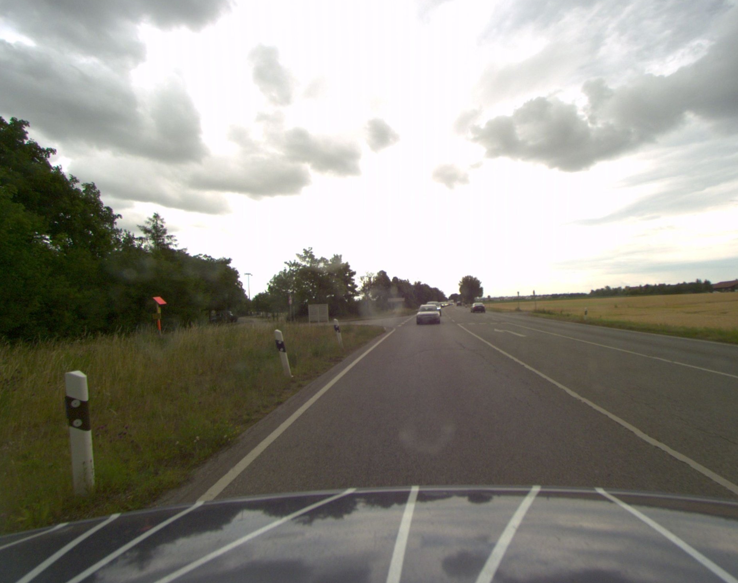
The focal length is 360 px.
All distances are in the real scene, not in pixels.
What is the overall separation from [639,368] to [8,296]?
58.7ft

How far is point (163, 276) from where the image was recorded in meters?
18.6

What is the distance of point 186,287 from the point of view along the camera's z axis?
61.1ft

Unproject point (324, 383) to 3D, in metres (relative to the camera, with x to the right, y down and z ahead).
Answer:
(-0.85, 1.95, 7.66)

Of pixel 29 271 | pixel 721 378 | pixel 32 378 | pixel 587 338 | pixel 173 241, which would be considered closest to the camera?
pixel 721 378

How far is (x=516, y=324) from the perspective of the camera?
2321cm

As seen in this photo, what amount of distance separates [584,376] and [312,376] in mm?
6048

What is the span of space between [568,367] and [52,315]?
17291 mm

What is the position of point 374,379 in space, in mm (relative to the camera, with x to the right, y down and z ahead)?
(200, 1918, 7736)

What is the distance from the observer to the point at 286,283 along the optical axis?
5427 centimetres

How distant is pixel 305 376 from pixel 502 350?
6.68 meters

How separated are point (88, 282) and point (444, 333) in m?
15.8

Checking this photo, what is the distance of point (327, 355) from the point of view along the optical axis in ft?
36.6

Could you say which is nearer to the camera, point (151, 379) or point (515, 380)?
point (515, 380)

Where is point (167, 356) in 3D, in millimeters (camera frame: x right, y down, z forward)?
(-5470, 1849, 10836)

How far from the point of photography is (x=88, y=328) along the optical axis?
15.6 metres

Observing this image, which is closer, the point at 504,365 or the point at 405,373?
the point at 405,373

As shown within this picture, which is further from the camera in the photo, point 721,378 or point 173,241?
point 173,241

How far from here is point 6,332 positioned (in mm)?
12697

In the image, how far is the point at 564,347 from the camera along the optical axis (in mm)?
11607

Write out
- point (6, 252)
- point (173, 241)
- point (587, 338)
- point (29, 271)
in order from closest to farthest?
point (6, 252), point (29, 271), point (587, 338), point (173, 241)

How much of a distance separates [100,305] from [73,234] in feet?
26.4

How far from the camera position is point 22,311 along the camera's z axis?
13470 mm
